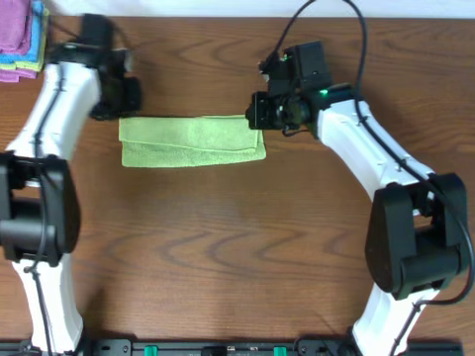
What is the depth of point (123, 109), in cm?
81.0
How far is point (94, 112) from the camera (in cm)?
82.1
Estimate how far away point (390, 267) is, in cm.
49.1
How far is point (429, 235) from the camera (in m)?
0.504
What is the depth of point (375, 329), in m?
0.623
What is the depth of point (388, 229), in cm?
47.6
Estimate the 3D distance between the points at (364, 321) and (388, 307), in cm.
10.6
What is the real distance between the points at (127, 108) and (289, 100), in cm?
28.5
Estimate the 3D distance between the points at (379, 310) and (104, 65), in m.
0.508
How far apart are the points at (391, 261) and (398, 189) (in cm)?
7.8
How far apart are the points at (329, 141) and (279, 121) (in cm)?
16.3
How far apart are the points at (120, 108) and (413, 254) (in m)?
0.538
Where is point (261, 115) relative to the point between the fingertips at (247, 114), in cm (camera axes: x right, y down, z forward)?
1.4, 1.6, -10.4
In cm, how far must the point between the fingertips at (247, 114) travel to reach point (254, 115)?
10.6
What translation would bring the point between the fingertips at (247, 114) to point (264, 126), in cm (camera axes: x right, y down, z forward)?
2.0, 3.5, -10.0
